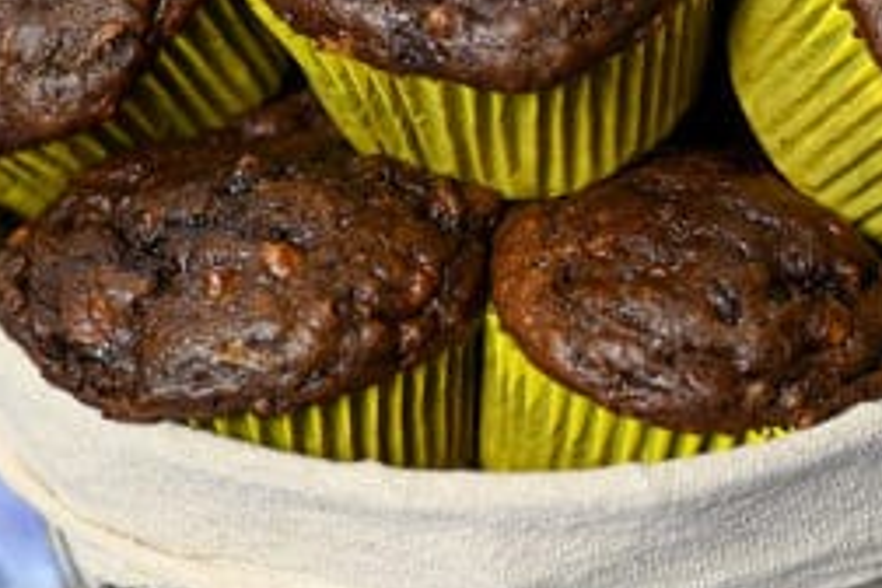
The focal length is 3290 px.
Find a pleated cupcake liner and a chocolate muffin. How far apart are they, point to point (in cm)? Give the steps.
Pleated cupcake liner: at (523, 120), depth ≈ 46.4 cm
Chocolate muffin: at (260, 292), depth ≈ 46.5 cm
Gap in the image plane ≈ 4.4 cm
Depth gap = 46.5 - 46.4 = 0.1 cm
Straight-line distance = sqrt(gap in the image plane^2 + depth gap^2) = sqrt(4.4^2 + 0.1^2) = 4.4 cm
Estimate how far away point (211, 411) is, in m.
0.461
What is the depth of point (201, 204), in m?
0.477
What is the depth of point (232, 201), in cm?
47.7
